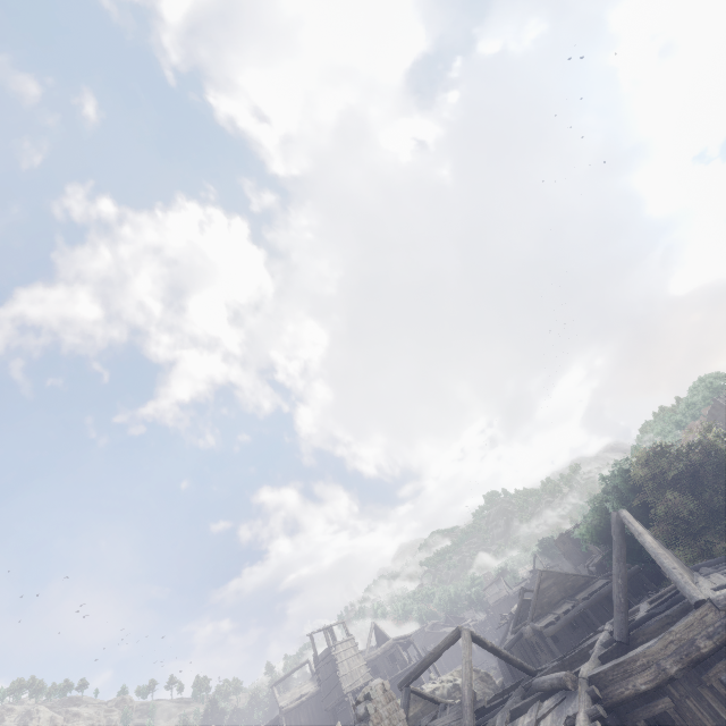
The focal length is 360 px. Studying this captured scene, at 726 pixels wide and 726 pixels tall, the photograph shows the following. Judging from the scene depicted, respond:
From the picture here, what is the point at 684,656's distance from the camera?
1021 centimetres

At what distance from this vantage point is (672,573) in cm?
1161

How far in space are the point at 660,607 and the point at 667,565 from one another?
358 cm

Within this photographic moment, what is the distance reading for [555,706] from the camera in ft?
36.5

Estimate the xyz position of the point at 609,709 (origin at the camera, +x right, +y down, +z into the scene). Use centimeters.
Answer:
(740, 1040, 1089)

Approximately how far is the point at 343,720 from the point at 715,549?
39858mm

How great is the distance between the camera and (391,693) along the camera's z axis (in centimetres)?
1355

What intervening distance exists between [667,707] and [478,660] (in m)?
76.4

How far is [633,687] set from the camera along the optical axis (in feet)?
34.9

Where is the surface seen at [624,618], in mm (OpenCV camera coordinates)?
(9448, 9244, 13117)

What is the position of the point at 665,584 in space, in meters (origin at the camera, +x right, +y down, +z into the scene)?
(38.83, 28.48, 46.62)

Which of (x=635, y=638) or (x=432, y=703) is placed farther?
(x=432, y=703)

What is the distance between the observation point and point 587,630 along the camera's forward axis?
3350 centimetres

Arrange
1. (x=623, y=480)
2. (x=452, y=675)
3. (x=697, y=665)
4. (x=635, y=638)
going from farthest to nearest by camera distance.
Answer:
(x=452, y=675)
(x=623, y=480)
(x=635, y=638)
(x=697, y=665)

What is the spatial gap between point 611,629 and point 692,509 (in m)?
12.0

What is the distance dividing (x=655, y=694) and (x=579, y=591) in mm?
31236

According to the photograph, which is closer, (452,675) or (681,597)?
(681,597)

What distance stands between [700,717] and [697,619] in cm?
233

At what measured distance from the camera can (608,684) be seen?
1106 cm

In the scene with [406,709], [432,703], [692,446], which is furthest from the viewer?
[692,446]

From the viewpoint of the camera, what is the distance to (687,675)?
10.1 meters

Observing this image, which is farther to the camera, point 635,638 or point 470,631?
point 470,631

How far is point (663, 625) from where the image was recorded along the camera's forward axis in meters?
12.4
